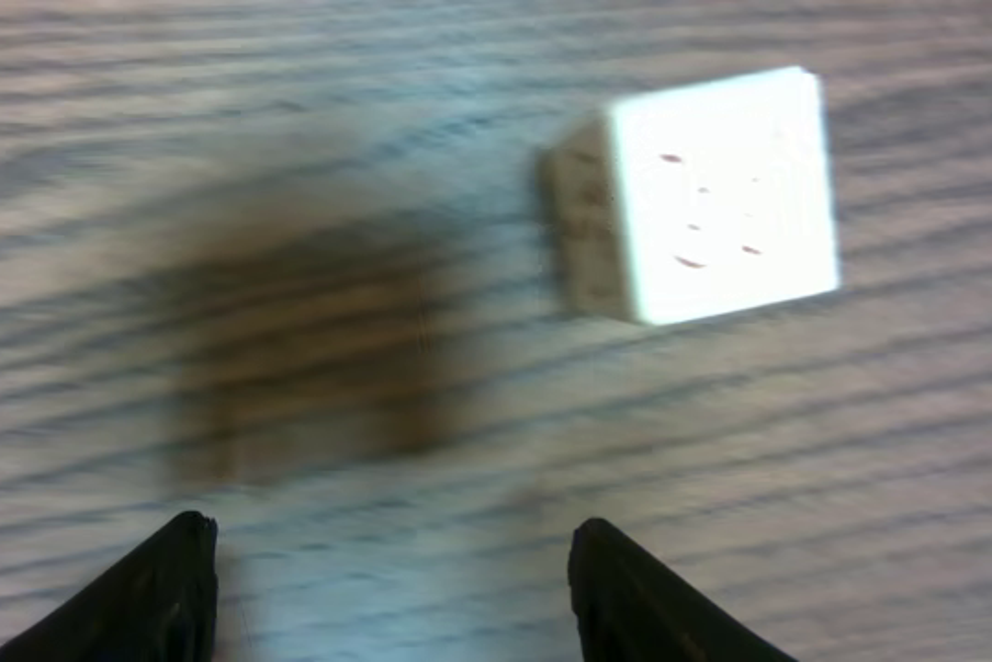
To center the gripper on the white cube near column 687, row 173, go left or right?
Right

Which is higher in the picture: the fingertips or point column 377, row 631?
The fingertips

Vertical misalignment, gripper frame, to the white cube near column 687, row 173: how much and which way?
Up: 0.057m

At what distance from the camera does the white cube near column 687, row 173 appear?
~0.079m

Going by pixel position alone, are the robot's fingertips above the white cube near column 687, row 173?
No

